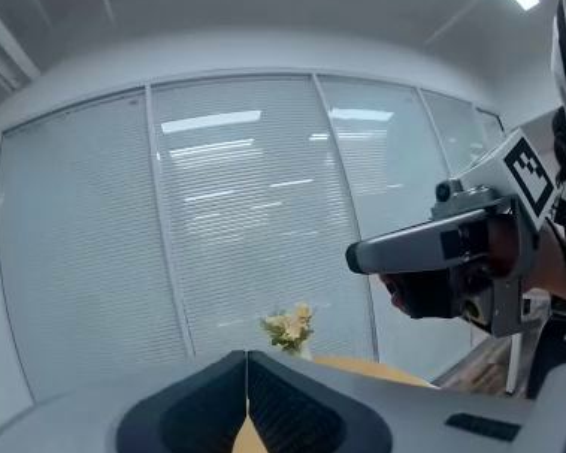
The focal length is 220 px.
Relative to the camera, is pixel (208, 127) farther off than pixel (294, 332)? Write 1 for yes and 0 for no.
1
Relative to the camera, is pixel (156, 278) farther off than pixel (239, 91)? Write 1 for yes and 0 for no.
0
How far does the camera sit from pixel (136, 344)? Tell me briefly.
In camera coordinates, pixel (136, 344) has a depth of 0.931 m.
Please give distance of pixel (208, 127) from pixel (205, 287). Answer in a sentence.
The segment joining pixel (208, 127) and pixel (205, 287) has a length of 0.925 m.
